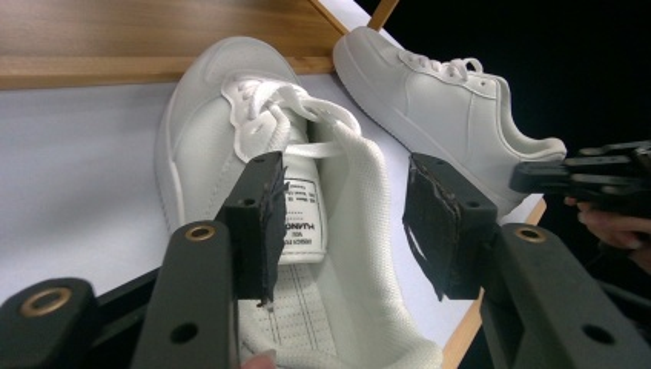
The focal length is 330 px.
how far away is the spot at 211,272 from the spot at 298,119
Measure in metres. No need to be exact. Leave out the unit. 0.14
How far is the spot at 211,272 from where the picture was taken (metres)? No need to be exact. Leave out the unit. 0.06
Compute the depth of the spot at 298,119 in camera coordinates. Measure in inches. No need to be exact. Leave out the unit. 7
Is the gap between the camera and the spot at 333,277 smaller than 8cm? Nope.
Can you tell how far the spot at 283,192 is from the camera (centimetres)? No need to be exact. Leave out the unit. 10
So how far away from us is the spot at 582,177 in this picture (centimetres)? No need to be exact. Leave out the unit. 27
